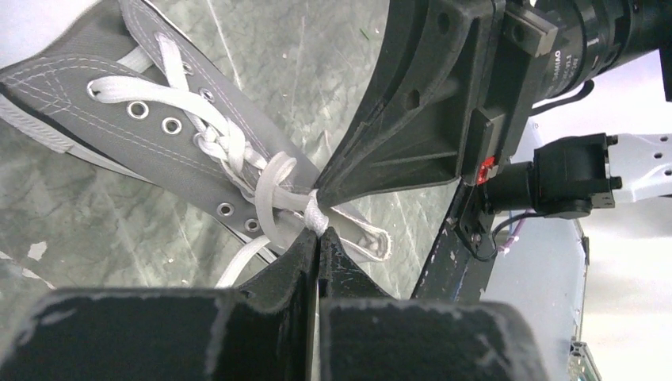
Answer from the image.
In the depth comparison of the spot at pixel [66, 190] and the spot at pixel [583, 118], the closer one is the spot at pixel [66, 190].
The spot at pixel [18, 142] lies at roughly 0.158 m from the camera.
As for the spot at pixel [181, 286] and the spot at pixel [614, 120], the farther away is the spot at pixel [614, 120].
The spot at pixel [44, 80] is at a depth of 0.135 m.
